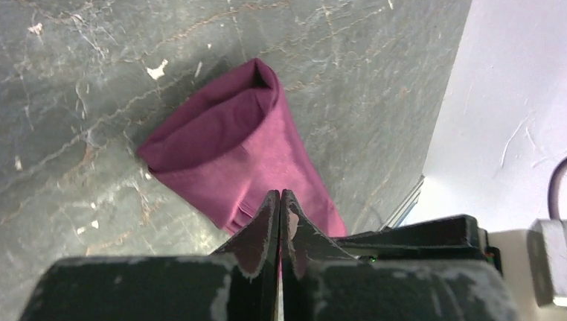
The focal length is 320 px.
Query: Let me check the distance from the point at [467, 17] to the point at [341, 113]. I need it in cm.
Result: 45.6 centimeters.
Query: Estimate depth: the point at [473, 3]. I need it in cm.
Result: 56.6 centimeters.
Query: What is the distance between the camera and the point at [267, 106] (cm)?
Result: 16.2 centimeters.
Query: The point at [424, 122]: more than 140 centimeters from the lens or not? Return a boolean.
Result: False
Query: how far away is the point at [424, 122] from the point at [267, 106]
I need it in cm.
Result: 49.3 centimeters.
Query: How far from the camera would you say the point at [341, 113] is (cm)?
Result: 30.1 centimeters.
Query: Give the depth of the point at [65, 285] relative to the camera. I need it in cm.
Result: 3.2 centimeters.
